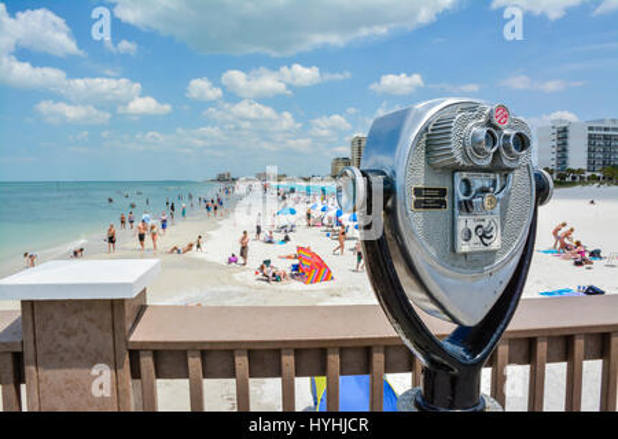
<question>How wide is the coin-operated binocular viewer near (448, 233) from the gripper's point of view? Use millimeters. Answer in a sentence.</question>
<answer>In reality, the coin-operated binocular viewer near (448, 233) is 426 millimeters wide.</answer>
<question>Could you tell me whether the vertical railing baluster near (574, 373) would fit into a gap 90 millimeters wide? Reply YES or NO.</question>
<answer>YES</answer>
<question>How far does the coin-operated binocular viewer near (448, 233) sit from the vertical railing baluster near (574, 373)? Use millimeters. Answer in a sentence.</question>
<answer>The real-world distance between the vertical railing baluster near (574, 373) and the coin-operated binocular viewer near (448, 233) is approximately 704 millimeters.</answer>
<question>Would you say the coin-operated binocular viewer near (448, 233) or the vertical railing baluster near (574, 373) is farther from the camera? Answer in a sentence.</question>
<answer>Of the coin-operated binocular viewer near (448, 233) and the vertical railing baluster near (574, 373), the more remote from the camera is the vertical railing baluster.</answer>
